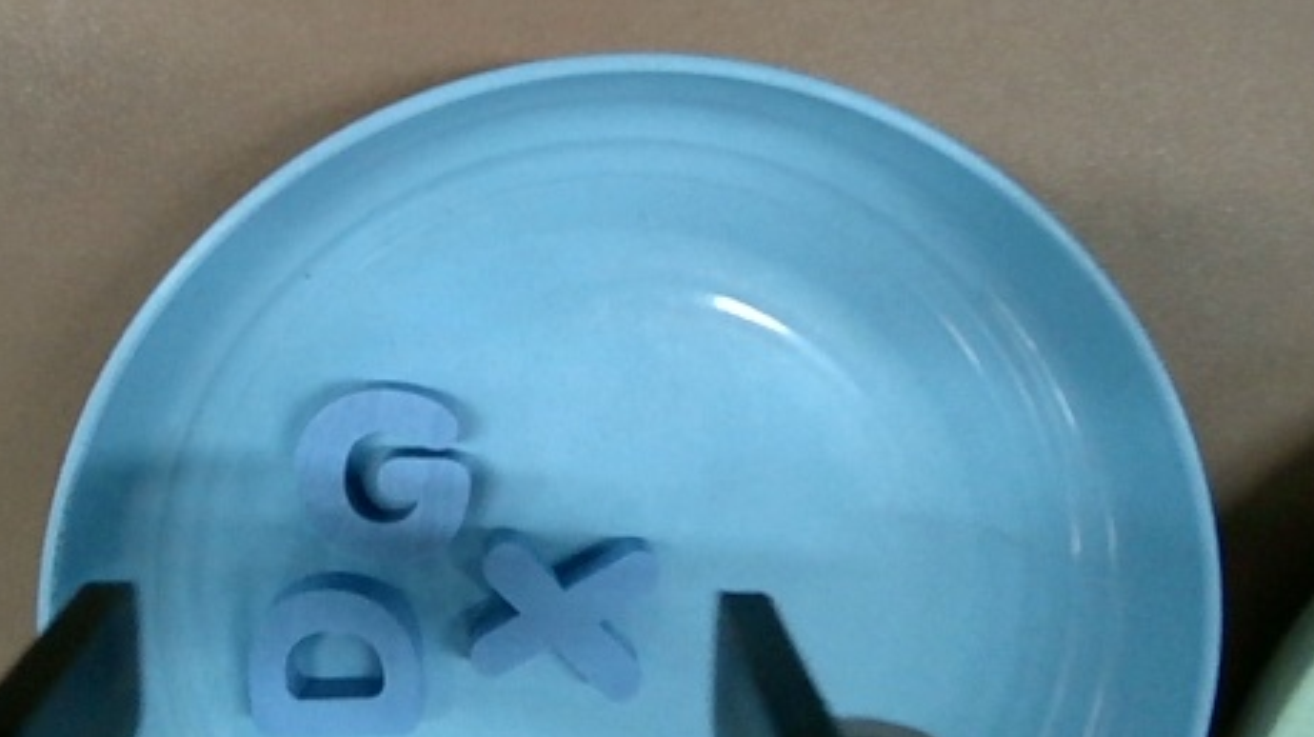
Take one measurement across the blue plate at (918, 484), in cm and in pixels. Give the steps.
True size ≈ 18.6 cm
Edges: (40, 590), (1166, 379)
Size in the image = sqrt((1166 - 40)^2 + (590 - 379)^2) = 1146 px
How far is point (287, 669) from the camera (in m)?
0.20
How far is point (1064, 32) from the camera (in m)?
0.20
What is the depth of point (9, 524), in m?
0.21
